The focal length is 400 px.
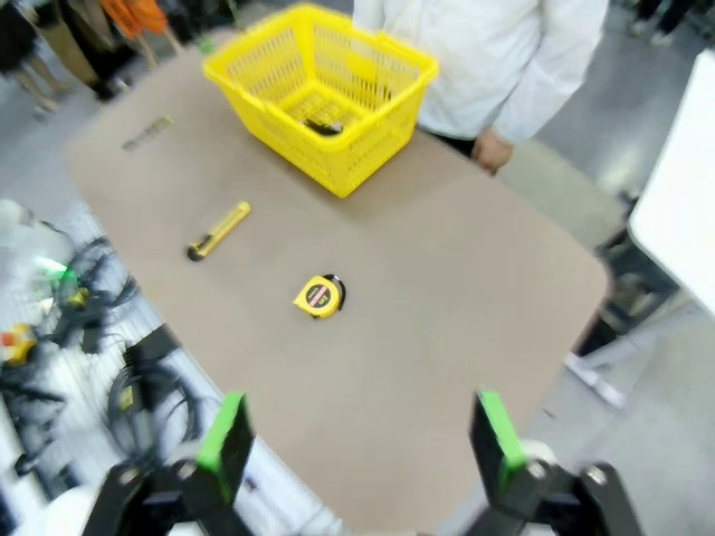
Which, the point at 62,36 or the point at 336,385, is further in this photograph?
the point at 62,36

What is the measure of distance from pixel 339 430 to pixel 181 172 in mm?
589

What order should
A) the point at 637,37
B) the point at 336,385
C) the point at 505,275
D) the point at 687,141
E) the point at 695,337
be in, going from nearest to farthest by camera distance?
the point at 336,385 < the point at 505,275 < the point at 687,141 < the point at 695,337 < the point at 637,37

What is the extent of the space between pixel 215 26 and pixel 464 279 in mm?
2611

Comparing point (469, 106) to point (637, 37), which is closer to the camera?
point (469, 106)

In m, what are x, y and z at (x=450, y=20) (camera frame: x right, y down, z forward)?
(0.160, -0.442, 0.587)

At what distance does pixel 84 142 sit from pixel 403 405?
0.99 metres

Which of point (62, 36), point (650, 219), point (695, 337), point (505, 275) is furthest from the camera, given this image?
point (62, 36)

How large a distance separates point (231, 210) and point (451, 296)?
1.372 feet

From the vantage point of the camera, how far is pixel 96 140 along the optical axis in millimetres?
843

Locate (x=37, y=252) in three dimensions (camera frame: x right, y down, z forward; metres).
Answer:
(-0.777, -0.062, 0.768)

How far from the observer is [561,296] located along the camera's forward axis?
2.011ft

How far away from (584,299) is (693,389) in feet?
4.79

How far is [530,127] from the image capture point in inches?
27.65

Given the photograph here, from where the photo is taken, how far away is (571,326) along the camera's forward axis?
59.3 cm

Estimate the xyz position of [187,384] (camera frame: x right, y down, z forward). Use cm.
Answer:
(-33.4, 20.8, 73.2)

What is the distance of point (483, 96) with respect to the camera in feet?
2.32

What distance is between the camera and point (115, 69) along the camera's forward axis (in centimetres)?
228.4

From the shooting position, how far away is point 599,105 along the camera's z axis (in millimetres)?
2005

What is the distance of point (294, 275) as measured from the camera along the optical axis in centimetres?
65.6

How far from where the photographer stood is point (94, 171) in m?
0.80

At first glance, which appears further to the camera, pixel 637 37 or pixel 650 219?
pixel 637 37

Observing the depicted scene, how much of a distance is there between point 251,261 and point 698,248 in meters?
0.91
